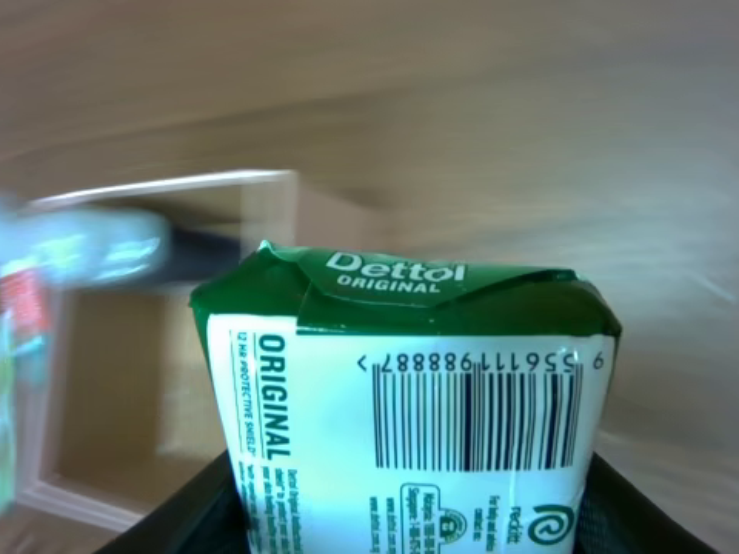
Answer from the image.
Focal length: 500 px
Operator: How far off is the spot at pixel (402,139) from whoever took this picture, in cm? Roughly is fine. Just the number.
Robot: 33
Operator: Which of the spot at pixel (493,216) and the green-and-white Dettol soap packet at (411,402) is the camera farther from?
Robot: spot at pixel (493,216)
Operator: How far away does the spot at pixel (264,36) sit from the point where this was shot, in cm? Roughly is fine. Just the number.
Robot: 40
Operator: From the camera, how far is the spot at pixel (502,390), in cm? Roughly is fine. Just the number.
Robot: 6
Operator: How much farther from the viewer is the spot at pixel (168,423) than the spot at pixel (687,43), in cm? Roughly is fine. Just the number.
Robot: 16
Operator: How far is the spot at pixel (103,236) from where the picture was taken, in cm? Roughly is fine. Just the number.
Robot: 29
